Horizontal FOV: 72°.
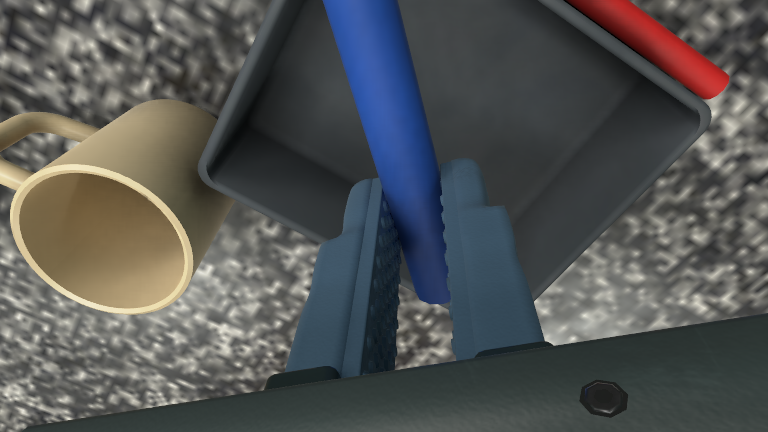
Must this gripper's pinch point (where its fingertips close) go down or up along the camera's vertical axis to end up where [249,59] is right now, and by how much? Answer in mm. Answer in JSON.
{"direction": "up", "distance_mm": 59}

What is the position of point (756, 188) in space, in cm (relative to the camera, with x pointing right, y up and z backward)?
(22.3, 1.6, -31.4)

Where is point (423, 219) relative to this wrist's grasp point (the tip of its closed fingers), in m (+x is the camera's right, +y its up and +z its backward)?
(0.000, -0.006, 0.014)

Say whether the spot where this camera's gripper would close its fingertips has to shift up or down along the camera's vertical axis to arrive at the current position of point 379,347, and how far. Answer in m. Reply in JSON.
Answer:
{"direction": "down", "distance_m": 0.030}

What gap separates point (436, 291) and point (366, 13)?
7.8cm

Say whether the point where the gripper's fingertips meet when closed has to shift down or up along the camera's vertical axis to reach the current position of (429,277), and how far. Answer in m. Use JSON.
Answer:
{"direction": "down", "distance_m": 0.022}

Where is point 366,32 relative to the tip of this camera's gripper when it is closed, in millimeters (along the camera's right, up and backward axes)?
(-14, 34, 40)

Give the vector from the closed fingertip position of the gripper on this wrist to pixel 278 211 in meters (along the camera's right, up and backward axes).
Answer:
(-0.062, -0.003, -0.103)

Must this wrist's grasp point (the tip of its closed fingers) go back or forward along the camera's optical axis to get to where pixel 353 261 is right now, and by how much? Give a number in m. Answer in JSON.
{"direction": "back", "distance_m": 0.039}

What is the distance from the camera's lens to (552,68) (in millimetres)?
279

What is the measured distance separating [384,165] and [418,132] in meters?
0.01

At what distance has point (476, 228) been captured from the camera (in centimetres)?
11.1

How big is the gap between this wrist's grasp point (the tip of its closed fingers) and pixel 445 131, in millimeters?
157

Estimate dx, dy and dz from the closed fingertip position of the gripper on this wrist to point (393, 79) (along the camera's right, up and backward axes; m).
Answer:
(-0.008, 0.026, 0.034)

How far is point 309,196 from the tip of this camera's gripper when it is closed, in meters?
0.14

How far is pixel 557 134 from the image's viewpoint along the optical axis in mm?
298

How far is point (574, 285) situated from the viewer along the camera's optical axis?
0.36 m

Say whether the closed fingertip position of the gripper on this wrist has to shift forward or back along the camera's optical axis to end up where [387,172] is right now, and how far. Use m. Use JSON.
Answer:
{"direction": "back", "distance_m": 0.020}

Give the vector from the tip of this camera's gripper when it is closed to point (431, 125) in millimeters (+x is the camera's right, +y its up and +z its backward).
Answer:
(17, 47, -147)
